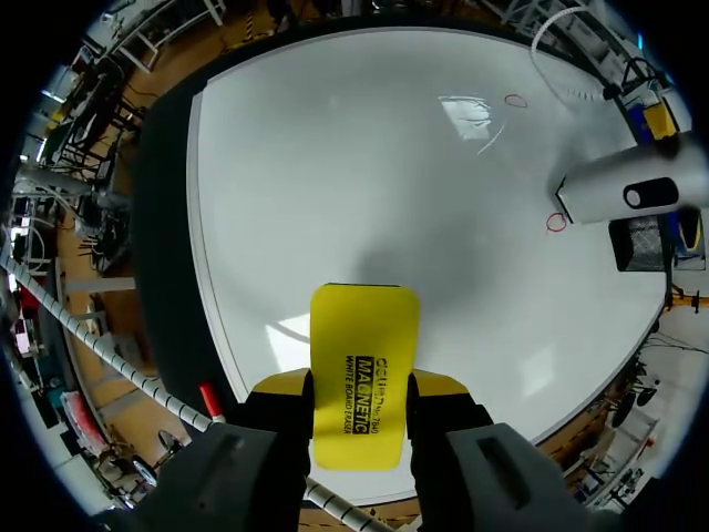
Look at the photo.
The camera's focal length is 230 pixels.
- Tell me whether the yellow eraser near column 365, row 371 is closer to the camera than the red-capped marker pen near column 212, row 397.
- Yep.
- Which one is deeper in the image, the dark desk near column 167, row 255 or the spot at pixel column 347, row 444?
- The dark desk near column 167, row 255.
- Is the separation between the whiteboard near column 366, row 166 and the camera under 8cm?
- Nope.
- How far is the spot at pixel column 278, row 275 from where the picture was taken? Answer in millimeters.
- Approx. 183mm.
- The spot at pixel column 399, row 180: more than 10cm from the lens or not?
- Yep.
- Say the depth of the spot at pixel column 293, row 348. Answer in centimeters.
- Approx. 18.3cm.
